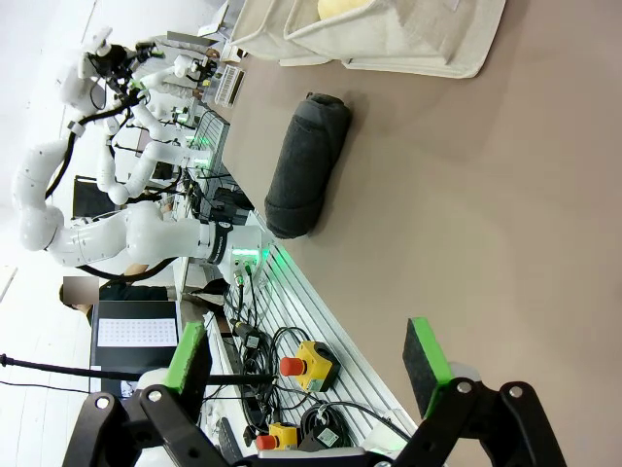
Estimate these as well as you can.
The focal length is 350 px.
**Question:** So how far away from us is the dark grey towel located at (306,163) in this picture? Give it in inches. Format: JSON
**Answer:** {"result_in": 18.4}

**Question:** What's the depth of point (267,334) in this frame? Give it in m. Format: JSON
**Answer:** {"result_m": 0.939}

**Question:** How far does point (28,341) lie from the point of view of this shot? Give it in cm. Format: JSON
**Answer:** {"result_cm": 239.0}

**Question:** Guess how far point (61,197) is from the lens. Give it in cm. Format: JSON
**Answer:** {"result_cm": 356.4}

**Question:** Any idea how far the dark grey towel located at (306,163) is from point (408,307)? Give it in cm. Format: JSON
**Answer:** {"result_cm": 23.6}

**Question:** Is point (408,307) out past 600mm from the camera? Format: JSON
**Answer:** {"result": false}

